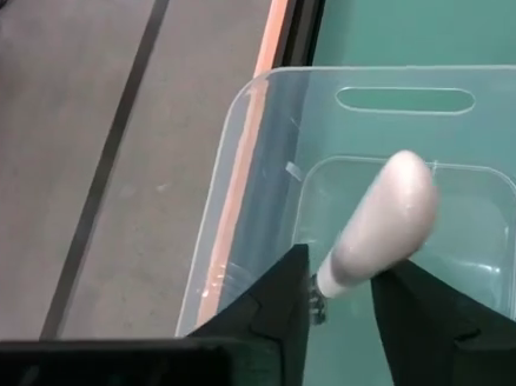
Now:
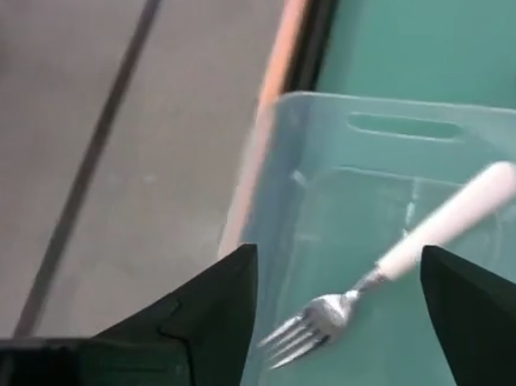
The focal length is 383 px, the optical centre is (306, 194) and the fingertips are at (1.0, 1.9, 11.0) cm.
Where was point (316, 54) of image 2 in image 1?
[305, 35]
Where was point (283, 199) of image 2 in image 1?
[278, 195]
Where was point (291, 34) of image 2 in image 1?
[279, 17]
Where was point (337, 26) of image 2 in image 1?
[329, 4]
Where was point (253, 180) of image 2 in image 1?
[239, 171]
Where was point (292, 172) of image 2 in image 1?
[286, 164]
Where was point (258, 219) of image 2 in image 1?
[251, 217]
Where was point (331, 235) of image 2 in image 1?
[333, 235]
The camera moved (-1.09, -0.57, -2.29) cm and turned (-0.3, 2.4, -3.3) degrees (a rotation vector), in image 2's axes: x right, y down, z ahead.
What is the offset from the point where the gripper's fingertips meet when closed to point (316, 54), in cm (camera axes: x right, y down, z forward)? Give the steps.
Match in image 1: (305, 35)
Lens distortion: small
With the camera's turn undone = (305, 35) rotated by (0.3, -2.4, 3.3) degrees = (298, 32)
Disparity in y = 32 - 54 = -22 px
Pixels from centre = 32 - 194 = -162 px
Depth = (focal length * move down - pixels from centre * move ahead) / disparity = (383 * (-0.57) - (-162) * (-2.29)) / (-22) = (-218.31 - 370.98) / (-22) = -589.29 / (-22) = 26.8 cm
Right of the camera = (x - centre x) * depth / focal length = (316 - 306) * 26.8 / 383 = 0.7 cm
Down from the camera = (y - centre y) * depth / focal length = (54 - 194) * 26.8 / 383 = -9.8 cm
Offset = (right, down, depth) - fingertips = (0.7, -9.8, 26.8) - (1.0, 1.9, 11.0) = (-0.3, -11.7, 15.8) cm
Is that point where the fingertips would close? no
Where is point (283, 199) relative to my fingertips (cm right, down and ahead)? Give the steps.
Match in image 1: (278, 195)
Lens distortion: small
With the camera's turn undone = (278, 195) rotated by (0.3, -2.4, 3.3) degrees = (262, 191)
Disparity in x = 262 - 283 = -21 px
Pixels from centre = 262 - 306 = -44 px
Depth = (focal length * move right - pixels from centre * move ahead) / disparity = (383 * (-1.09) - (-44) * (-2.29)) / (-21) = (-417.47 - 100.76) / (-21) = -518.23 / (-21) = 24.7 cm
Right of the camera = (x - centre x) * depth / focal length = (283 - 306) * 24.7 / 383 = -1.5 cm
Down from the camera = (y - centre y) * depth / focal length = (199 - 194) * 24.7 / 383 = 0.3 cm
Offset = (right, down, depth) - fingertips = (-1.5, 0.3, 24.7) - (1.0, 1.9, 11.0) = (-2.5, -1.6, 13.7) cm
Is that point where the fingertips would close? no
